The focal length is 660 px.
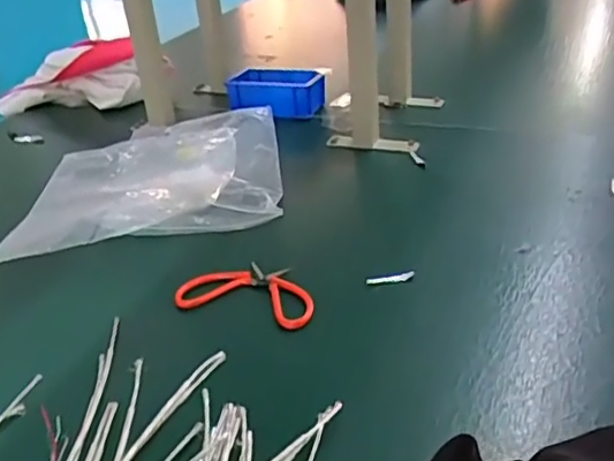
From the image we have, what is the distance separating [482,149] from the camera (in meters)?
0.868

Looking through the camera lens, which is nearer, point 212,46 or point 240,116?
point 240,116

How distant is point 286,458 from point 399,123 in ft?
1.986

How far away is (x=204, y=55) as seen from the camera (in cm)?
133.2

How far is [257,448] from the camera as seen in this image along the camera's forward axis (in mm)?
444

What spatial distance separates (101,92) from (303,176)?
1.485ft

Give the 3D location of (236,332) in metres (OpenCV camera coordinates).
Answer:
(-0.062, 0.090, 0.585)

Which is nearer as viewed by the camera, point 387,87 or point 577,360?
point 577,360

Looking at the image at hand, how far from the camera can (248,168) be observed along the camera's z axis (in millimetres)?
821

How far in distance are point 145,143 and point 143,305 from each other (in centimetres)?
33.4

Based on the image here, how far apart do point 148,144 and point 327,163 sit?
9.66 inches

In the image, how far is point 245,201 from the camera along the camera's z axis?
74.4 cm

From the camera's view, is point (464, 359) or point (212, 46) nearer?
point (464, 359)

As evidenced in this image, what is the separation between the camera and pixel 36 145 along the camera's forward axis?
1.062 m

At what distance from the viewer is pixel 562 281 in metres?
0.598

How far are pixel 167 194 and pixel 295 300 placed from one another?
0.741 feet

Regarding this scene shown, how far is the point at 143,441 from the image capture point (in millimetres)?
481

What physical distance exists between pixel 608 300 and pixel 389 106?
1.711 ft

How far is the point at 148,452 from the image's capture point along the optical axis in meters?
0.474

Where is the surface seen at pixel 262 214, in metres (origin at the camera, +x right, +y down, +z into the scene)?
(-0.050, -0.017, 0.733)

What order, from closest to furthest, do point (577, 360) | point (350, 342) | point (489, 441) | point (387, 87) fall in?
1. point (489, 441)
2. point (577, 360)
3. point (350, 342)
4. point (387, 87)

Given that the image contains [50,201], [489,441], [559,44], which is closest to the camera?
[489,441]

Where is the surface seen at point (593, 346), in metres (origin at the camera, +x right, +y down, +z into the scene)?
(0.234, 0.094, 0.526)
